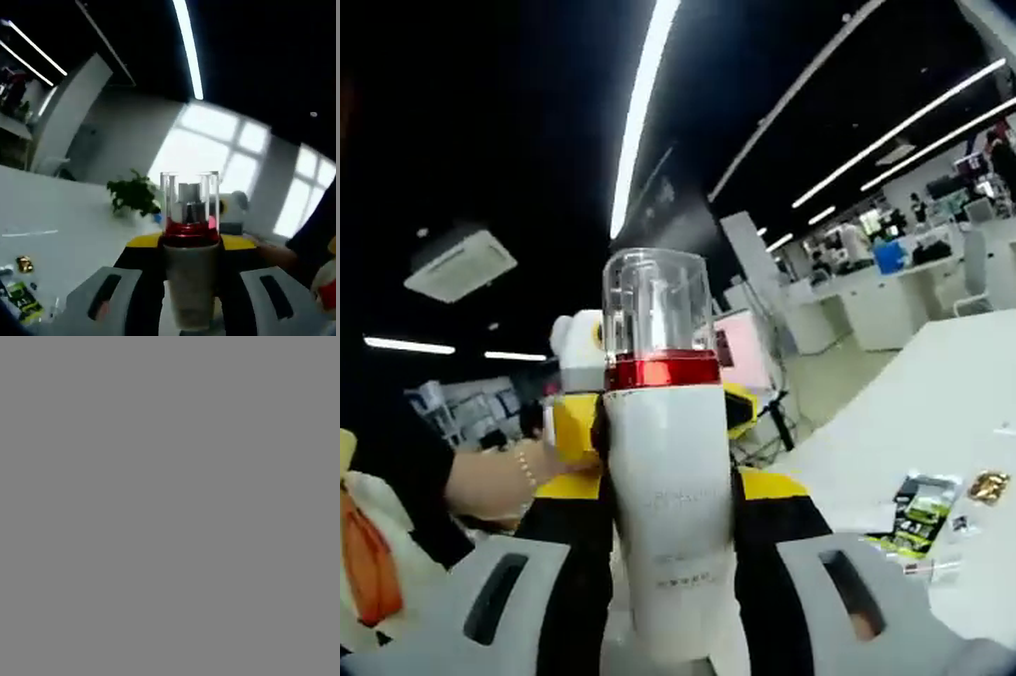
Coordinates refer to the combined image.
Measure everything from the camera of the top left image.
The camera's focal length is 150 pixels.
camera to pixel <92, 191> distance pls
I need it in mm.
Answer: 1206 millimeters.
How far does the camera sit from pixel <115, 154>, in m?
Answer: 2.891 meters.
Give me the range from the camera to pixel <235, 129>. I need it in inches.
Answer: 94.8 inches.
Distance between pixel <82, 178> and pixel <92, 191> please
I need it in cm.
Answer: 220.8 centimeters.
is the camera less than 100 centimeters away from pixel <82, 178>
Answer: No.
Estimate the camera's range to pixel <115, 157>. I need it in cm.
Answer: 287.9 centimeters.
